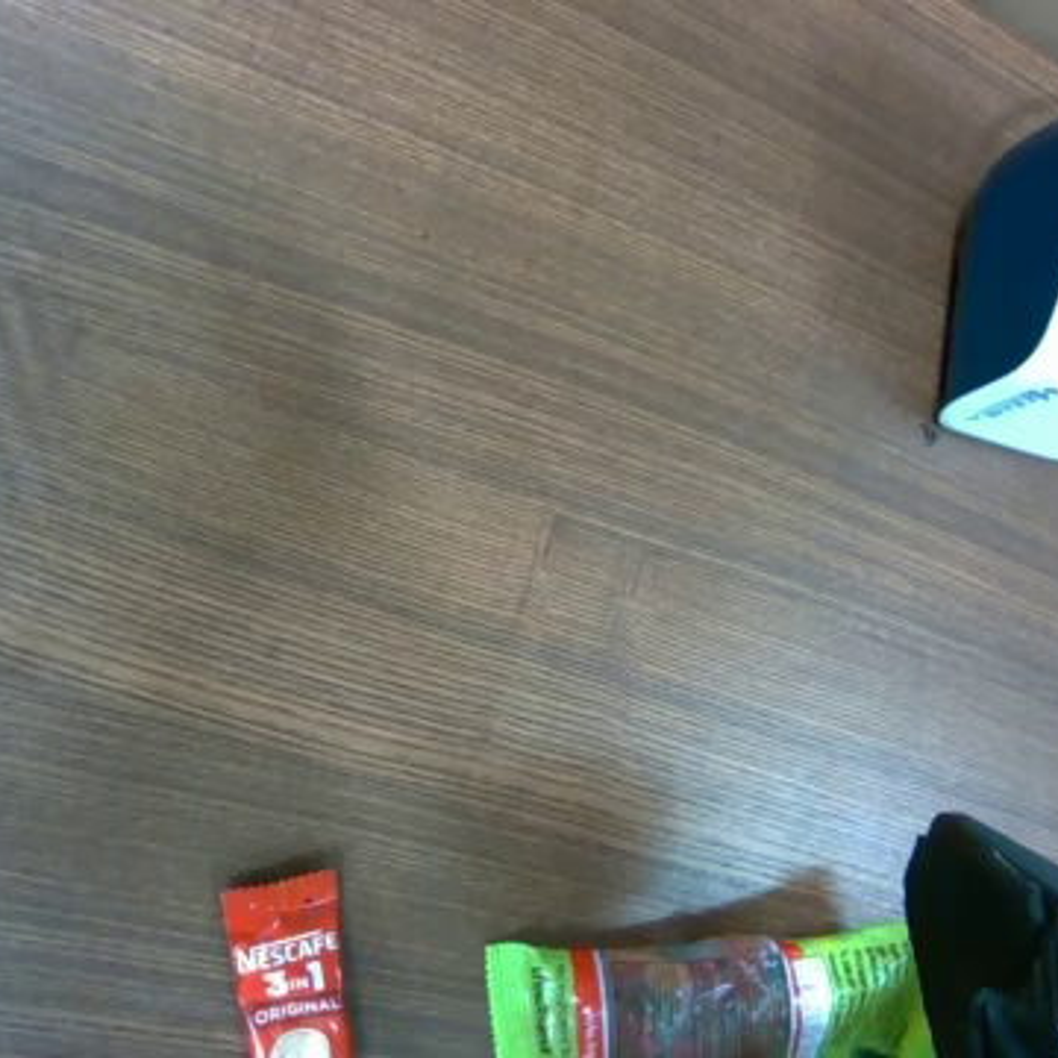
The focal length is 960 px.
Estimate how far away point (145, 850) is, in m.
0.28
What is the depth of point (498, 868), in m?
0.31
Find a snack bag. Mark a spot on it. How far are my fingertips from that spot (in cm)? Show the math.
Where the fingertips would meet: at (433, 869), depth ~ 9.5 cm
Snack bag: at (283, 915), depth ~ 28.5 cm
Ahead = object depth - fingertip depth = 28.5 - 9.5 = 19.0 cm
Right of the fingertips ~ -4.7 cm
Down from the fingertips ~ 8.1 cm
Distance = sqrt(ahead**2 + right**2 + down**2) = sqrt(19.0**2 + (-4.7)**2 + 8.1**2) = 21.2 cm
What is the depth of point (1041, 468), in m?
0.40
